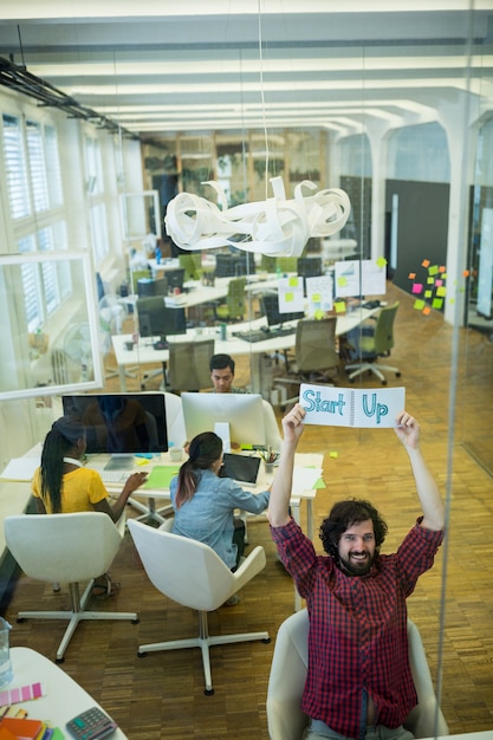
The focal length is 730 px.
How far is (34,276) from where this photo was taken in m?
4.94

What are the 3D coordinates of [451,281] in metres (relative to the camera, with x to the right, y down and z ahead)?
(1.77, -0.76, 6.34)

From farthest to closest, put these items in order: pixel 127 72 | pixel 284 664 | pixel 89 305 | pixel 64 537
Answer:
pixel 127 72 → pixel 89 305 → pixel 64 537 → pixel 284 664

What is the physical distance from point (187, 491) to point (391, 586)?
4.35 feet

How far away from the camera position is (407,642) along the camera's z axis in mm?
2477

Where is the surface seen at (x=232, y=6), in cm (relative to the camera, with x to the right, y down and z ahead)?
(-9, -237, 476)

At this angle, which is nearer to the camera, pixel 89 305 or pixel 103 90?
pixel 89 305

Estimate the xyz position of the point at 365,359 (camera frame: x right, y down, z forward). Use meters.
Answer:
(1.11, -0.09, 6.81)

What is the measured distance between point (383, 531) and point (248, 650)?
1.38m

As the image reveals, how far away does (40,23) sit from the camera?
4.76m

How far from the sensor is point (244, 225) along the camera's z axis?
3.38 m

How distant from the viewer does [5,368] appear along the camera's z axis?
16.4 feet

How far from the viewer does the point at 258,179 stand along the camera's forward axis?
20.4ft

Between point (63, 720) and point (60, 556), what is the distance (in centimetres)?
132

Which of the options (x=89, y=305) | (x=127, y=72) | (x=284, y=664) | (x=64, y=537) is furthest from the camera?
(x=127, y=72)

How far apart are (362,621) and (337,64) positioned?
4.66 meters

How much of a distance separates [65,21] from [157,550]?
3.52 metres

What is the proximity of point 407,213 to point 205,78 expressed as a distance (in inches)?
80.2

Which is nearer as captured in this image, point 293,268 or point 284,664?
point 284,664

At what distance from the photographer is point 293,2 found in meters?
4.70

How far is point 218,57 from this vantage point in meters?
5.68

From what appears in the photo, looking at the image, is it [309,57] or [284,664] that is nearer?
[284,664]

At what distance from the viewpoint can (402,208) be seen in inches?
248
